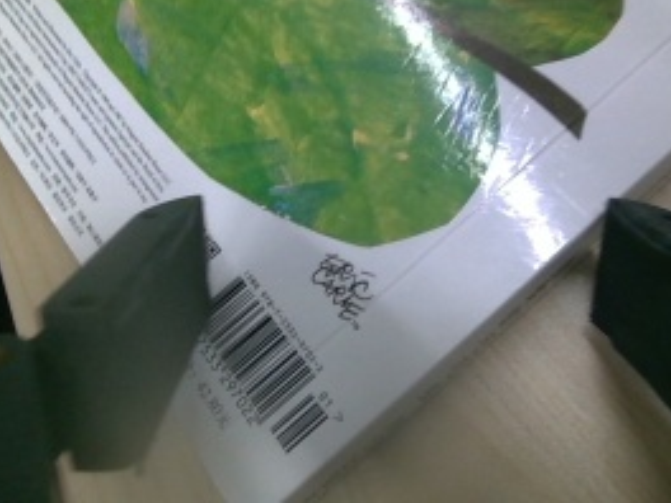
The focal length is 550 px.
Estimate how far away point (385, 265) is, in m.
0.090
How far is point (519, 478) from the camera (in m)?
0.099
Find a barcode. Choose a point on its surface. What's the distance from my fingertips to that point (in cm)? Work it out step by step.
Where the fingertips would meet: at (398, 229), depth ≈ 11.2 cm
Barcode: at (252, 346), depth ≈ 9.0 cm
Forward = object depth − fingertip depth = 9.0 − 11.2 = -2.2 cm
Right of the fingertips ≈ -2.5 cm
Down from the fingertips ≈ 1.8 cm
Total distance = √(forward² + right² + down²) = √((-2.2)² + (-2.5)² + 1.8²) = 3.8 cm
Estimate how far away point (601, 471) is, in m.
0.096
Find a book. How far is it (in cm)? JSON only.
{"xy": [410, 69], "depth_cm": 10.0}
